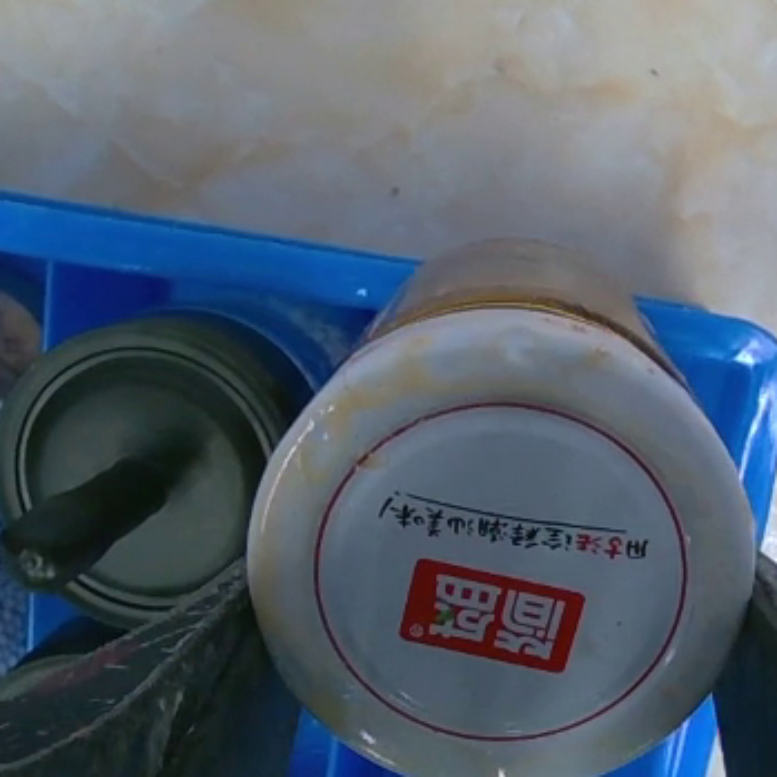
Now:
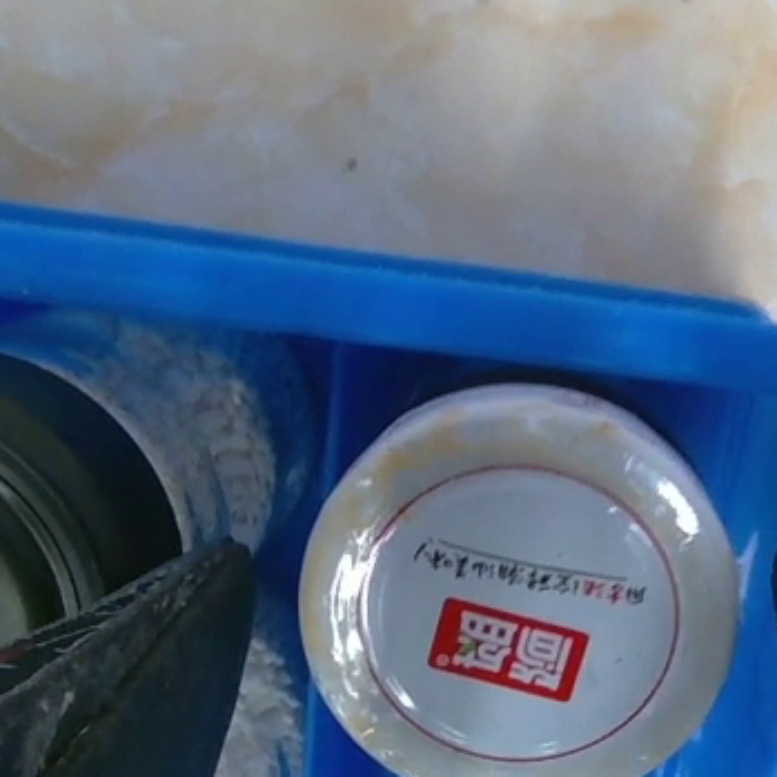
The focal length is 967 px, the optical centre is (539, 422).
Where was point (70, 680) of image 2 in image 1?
on the gripper
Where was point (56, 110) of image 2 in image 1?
[171, 144]
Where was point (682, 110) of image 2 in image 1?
[649, 158]
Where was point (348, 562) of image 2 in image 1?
moved
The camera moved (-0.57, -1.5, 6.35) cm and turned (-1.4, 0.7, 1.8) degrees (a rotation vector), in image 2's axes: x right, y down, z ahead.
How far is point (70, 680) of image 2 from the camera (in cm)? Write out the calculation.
Same point in image 1: it moves with the camera, so can't triangulate
Depth by eye ~ 9.0 cm
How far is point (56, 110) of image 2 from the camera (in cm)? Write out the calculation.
Same point in image 1: (171, 144)
Lens distortion: small
Without the rotation = (171, 144) rotated by (1.4, -0.7, -1.8) degrees = (146, 129)
Parallax in x = 146 - 56 = 90 px
Pixels from centre = 146 - 539 = -393 px
Depth = (focal length * move right - pixels from centre * move ahead) / parallax = (967 * (-0.57) - (-393) * 6.35) / 90 = (-551.19 - (-2495.55)) / 90 = 1944.36 / 90 = 21.6 cm
